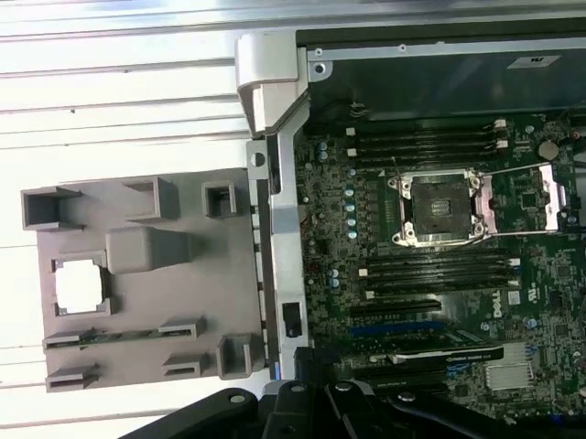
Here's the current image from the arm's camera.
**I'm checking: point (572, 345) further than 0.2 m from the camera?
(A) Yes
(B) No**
(A) Yes

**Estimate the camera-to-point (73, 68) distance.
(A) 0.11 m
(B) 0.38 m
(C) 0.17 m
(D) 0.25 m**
(B) 0.38 m

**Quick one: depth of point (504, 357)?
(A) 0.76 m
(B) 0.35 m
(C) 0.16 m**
(B) 0.35 m

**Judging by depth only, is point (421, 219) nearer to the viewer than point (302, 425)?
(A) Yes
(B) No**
(B) No

